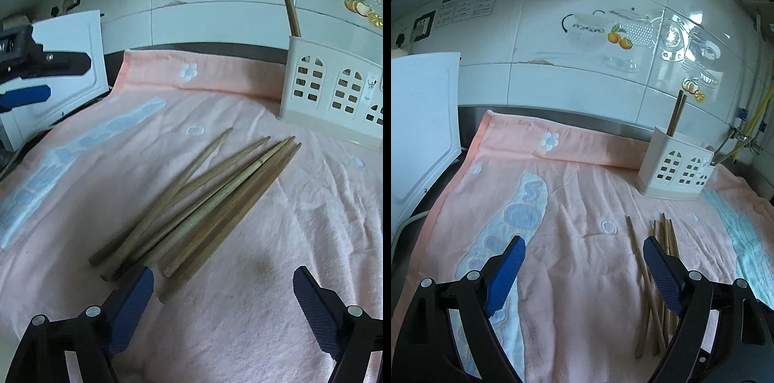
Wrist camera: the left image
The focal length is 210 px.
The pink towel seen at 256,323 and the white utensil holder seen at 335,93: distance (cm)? about 31.2 centimetres
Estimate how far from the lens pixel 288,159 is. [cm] about 22.0 centimetres
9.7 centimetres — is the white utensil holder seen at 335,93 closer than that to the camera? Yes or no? no
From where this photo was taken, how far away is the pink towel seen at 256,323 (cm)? about 10.1 centimetres
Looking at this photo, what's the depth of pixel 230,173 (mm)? about 202 millimetres
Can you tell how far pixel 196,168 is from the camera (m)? about 0.211 metres
